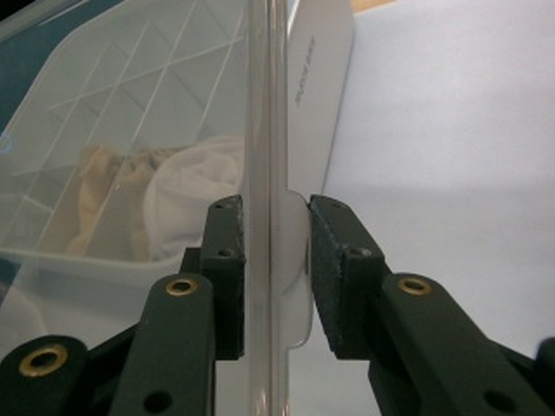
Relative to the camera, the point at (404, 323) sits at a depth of 6.3 centimetres.
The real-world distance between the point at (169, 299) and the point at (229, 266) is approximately 1.4 centimetres.
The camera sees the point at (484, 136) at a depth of 19.0 centimetres.
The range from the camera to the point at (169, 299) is 6.6 centimetres.
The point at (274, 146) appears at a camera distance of 9.5 centimetres.
